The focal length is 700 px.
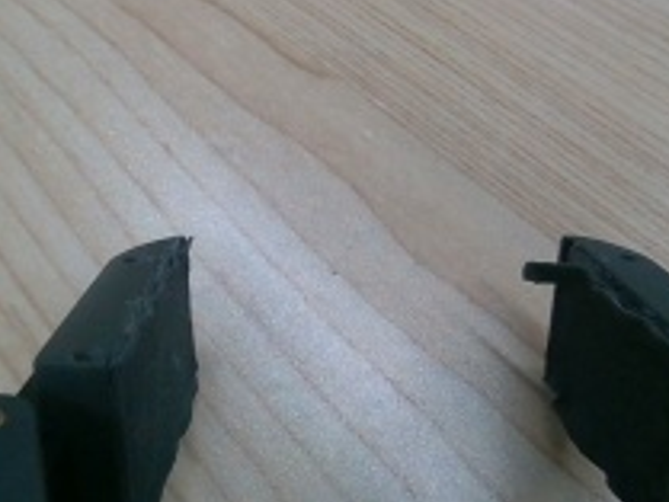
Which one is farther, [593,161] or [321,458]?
[593,161]

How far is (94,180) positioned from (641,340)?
0.10 meters

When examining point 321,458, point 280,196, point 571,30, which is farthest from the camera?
point 571,30

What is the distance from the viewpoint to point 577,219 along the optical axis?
0.12 meters

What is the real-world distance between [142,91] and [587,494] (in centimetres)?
10.7

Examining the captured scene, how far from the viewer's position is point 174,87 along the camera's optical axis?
0.14 m

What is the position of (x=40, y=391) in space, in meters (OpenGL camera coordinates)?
(-0.027, -0.013, -0.064)

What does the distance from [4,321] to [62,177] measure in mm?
29

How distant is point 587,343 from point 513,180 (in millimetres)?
51

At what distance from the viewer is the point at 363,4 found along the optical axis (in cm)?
15.2

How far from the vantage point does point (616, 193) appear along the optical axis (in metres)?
0.13

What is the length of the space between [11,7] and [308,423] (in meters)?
0.11

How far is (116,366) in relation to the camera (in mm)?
63

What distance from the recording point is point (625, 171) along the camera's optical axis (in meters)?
0.13

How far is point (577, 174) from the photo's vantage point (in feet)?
0.42

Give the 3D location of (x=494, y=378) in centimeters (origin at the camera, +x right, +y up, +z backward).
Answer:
(2.5, -2.0, -10.9)

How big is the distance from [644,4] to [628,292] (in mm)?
103

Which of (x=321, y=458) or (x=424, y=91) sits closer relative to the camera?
(x=321, y=458)

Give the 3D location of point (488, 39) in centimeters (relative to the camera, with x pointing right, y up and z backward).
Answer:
(3.2, 4.4, -14.7)

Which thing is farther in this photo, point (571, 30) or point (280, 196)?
point (571, 30)

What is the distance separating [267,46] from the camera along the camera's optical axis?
0.475 feet

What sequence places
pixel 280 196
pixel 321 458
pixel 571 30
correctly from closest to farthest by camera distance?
1. pixel 321 458
2. pixel 280 196
3. pixel 571 30

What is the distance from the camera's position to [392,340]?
0.11 metres
